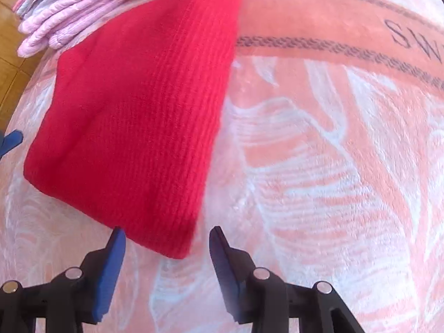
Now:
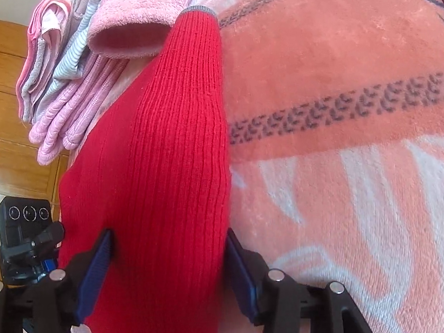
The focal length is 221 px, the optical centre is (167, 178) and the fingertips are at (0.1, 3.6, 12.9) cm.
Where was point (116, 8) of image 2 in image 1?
out of view
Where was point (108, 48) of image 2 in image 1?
out of view
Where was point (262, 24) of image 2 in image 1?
out of view
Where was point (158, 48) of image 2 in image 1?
out of view
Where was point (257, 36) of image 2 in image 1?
[269, 2]
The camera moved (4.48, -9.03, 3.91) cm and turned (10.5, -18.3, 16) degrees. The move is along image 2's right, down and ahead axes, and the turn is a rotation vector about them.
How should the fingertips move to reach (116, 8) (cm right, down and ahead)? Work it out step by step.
Match in image 1: out of view, so can't triangulate
Estimated depth: about 18.1 cm
Right of the camera: about -5.5 cm
Down from the camera: about -18.5 cm
From the fingertips = (right, down, depth) - fingertips = (-5.5, -18.5, 18.1) - (0.1, 3.6, 12.9) = (-5.6, -22.1, 5.2) cm
Would closing now pinch that exact spot? no
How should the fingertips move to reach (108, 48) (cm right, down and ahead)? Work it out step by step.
Match in image 1: out of view, so can't triangulate
Estimated depth: about 24.0 cm
Right of the camera: about -7.6 cm
Down from the camera: about -16.6 cm
From the fingertips = (right, down, depth) - fingertips = (-7.6, -16.6, 24.0) - (0.1, 3.6, 12.9) = (-7.7, -20.2, 11.1) cm
Would closing now pinch that exact spot? no
